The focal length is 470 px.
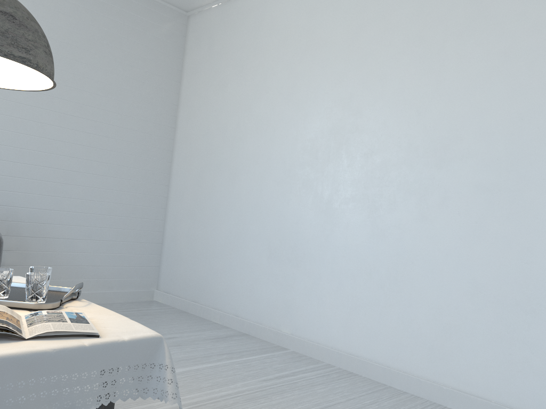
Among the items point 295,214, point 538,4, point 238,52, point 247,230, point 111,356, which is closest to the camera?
point 111,356

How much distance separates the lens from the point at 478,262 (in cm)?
326

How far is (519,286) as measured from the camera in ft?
10.1

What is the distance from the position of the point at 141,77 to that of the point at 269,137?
1946mm

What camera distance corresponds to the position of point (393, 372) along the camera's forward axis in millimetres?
3597

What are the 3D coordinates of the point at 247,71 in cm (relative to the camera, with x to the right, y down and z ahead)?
(-28, -154, 515)

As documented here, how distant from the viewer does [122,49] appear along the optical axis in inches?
215

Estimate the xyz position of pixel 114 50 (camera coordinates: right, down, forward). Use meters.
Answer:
(-1.80, -1.86, 5.39)

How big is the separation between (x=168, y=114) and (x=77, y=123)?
3.89 feet

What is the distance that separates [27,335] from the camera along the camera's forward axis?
146 centimetres

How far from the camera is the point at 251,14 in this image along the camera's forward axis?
5.18 meters

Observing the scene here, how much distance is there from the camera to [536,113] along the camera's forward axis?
10.1ft

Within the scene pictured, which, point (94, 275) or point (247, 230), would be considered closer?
point (247, 230)

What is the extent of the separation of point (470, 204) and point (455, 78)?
3.13 feet

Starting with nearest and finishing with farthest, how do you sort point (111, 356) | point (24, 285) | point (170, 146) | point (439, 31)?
1. point (111, 356)
2. point (24, 285)
3. point (439, 31)
4. point (170, 146)

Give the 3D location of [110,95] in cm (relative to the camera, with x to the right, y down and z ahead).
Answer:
(-186, -135, 539)

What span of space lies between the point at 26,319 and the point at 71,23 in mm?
4360

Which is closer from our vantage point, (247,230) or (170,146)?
(247,230)

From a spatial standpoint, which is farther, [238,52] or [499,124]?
[238,52]

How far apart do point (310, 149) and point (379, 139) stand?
2.43 feet

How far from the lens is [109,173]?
5445 millimetres

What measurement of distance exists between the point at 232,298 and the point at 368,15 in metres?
3.04

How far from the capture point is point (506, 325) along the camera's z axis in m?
3.10
